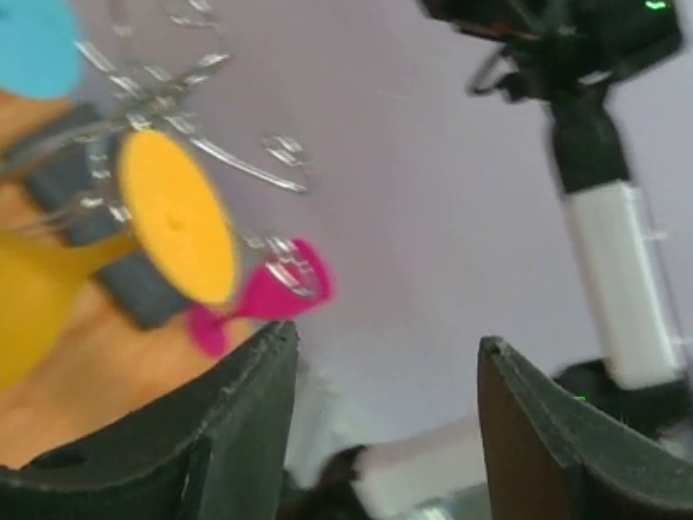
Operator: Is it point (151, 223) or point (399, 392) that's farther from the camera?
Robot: Point (399, 392)
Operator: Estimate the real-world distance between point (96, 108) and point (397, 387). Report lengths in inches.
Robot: ~22.3 inches
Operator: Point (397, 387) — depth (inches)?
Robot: ~39.7 inches
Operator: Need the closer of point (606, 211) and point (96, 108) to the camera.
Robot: Point (606, 211)
